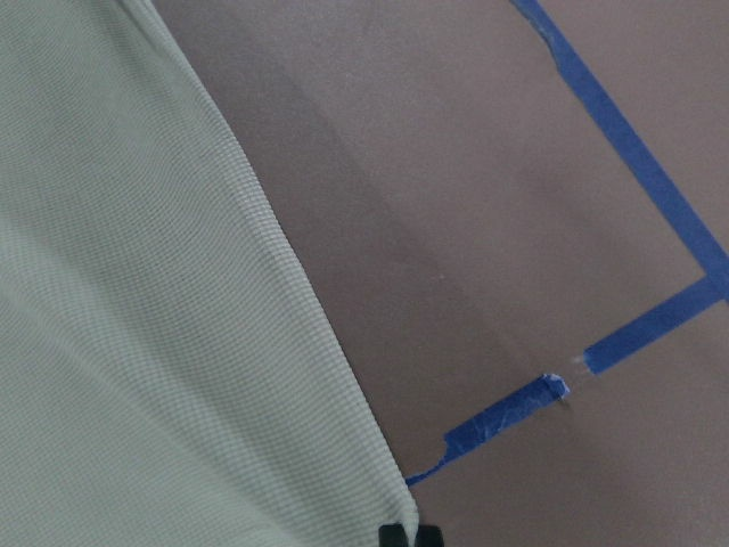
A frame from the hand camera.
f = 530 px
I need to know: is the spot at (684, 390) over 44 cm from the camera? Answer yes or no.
no
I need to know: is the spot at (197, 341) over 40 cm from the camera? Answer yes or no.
no
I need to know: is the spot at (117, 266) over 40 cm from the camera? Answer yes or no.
no
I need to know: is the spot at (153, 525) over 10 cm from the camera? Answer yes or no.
yes
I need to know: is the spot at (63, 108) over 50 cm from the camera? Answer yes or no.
no
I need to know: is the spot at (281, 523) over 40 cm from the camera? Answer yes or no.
no
